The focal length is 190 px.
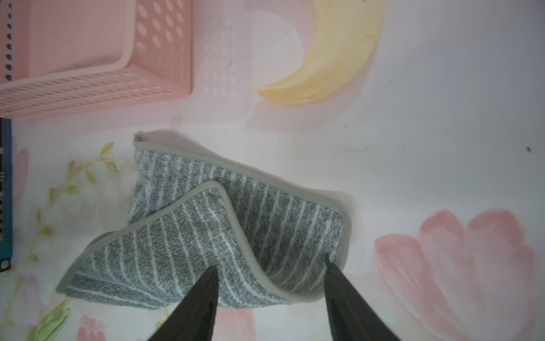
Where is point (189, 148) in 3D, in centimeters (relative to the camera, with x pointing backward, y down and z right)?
(-22.9, -2.2, -9.6)

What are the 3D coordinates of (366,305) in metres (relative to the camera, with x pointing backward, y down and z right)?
(-0.068, 0.046, 0.034)

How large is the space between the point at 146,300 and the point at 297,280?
0.149 m

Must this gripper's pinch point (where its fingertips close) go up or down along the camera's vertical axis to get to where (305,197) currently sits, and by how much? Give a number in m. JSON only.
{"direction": "up", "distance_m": 0.024}

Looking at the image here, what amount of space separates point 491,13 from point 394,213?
17.1cm

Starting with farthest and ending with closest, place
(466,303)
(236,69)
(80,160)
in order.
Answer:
(80,160)
(236,69)
(466,303)

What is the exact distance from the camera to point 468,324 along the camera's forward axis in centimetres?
14.9

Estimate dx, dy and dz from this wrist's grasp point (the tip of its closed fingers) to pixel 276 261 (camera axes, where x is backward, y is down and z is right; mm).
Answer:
(-85, 31, 6)

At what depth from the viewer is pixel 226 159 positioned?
0.702 feet

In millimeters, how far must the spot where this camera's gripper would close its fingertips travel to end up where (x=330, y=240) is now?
96

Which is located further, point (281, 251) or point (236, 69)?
point (236, 69)

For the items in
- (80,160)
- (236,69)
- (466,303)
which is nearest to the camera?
(466,303)

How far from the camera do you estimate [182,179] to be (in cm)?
19.9

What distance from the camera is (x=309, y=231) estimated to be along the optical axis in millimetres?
179

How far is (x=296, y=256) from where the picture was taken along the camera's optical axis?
17.7 cm

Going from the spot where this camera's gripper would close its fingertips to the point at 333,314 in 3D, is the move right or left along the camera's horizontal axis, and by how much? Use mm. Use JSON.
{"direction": "right", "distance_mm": 27}

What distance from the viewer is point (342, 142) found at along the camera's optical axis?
18.2cm

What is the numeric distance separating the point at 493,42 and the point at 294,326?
11.34 inches

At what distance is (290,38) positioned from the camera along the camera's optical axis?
0.201 metres

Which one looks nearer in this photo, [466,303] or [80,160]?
[466,303]

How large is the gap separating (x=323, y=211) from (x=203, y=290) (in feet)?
0.425

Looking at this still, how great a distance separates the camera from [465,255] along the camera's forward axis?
0.499 feet

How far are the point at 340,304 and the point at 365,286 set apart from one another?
121mm

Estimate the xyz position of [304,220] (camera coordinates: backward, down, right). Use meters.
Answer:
(-0.181, 0.047, 0.033)

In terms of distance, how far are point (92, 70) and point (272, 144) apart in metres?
0.163

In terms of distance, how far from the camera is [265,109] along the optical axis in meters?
0.205
